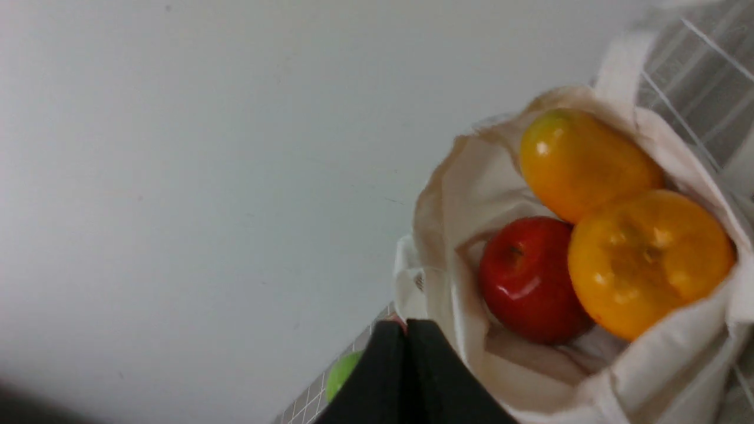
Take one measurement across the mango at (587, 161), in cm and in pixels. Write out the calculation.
True size ≈ 5.5 cm
Opposite edges: (565, 109), (605, 202)
Size in pixels = √((605 - 565)² + (202 - 109)²) = 101 px
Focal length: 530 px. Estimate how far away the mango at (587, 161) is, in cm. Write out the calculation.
Depth = focal length × true size / size in pixels = 530 × 5.5 / 101 = 28.9 cm
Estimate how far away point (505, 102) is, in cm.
51.2
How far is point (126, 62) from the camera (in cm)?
50.7
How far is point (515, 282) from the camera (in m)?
0.31
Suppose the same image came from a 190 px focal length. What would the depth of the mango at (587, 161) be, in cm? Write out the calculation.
Depth = focal length × true size / size in pixels = 190 × 5.5 / 101 = 10.3 cm
